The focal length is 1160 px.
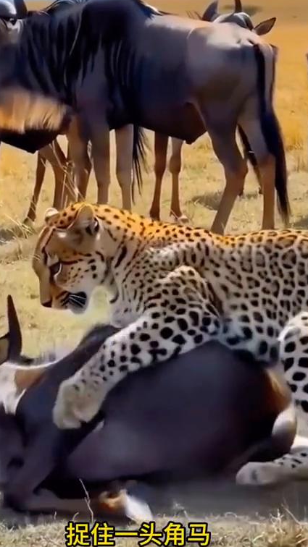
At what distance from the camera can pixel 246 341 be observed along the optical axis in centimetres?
400

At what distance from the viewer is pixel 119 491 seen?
3687 millimetres

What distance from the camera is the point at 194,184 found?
11.6 metres

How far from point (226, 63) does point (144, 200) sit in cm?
251

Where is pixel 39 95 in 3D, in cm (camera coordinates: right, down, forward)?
(-92, -143, 930)

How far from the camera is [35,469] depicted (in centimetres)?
376

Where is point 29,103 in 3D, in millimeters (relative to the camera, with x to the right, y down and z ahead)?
(-1012, -1384, 9373)

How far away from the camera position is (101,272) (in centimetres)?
421

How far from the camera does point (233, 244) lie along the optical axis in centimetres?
419

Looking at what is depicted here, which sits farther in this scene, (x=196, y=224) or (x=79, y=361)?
(x=196, y=224)

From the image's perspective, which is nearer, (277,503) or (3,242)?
(277,503)

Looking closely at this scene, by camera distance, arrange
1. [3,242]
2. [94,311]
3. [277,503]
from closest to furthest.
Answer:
[277,503]
[94,311]
[3,242]

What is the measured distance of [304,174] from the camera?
11911 mm

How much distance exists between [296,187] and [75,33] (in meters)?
2.95

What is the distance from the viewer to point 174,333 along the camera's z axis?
3906 mm

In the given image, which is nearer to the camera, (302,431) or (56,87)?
(302,431)

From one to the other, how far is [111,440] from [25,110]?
19.7ft

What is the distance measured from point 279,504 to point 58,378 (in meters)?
0.85

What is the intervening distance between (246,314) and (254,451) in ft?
1.52

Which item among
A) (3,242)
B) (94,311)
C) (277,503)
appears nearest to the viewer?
(277,503)

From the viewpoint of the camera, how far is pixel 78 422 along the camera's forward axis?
379 centimetres

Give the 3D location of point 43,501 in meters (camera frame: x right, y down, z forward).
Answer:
(-0.35, 0.71, 3.69)

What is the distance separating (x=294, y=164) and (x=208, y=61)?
14.0ft
